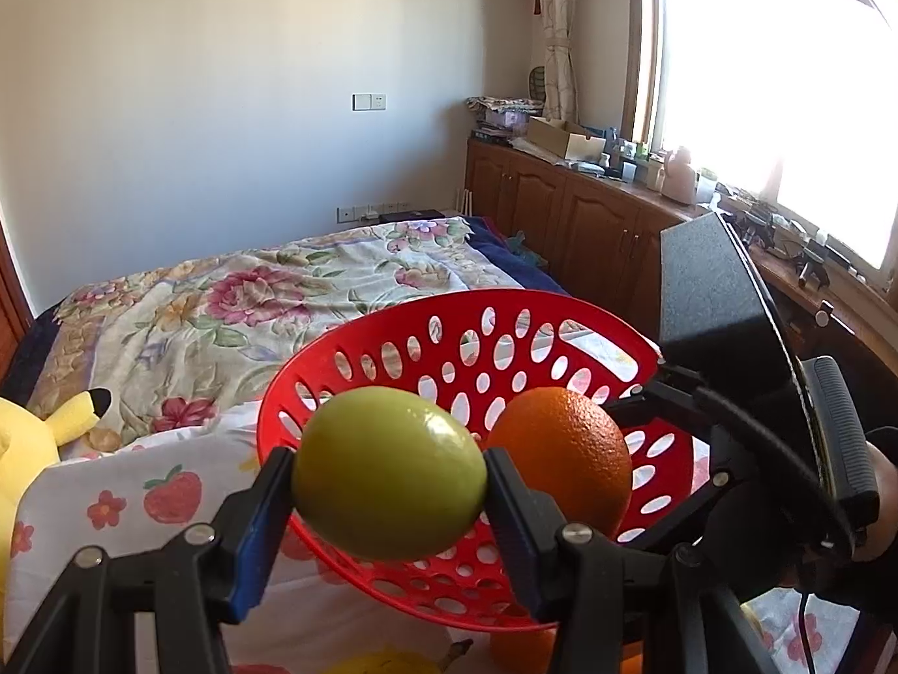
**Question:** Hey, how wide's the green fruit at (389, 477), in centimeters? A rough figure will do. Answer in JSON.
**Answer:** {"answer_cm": 5}

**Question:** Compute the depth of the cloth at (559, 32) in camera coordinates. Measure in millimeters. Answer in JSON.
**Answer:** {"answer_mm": 1364}

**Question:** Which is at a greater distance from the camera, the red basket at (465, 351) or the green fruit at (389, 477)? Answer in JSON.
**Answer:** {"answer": "red basket"}

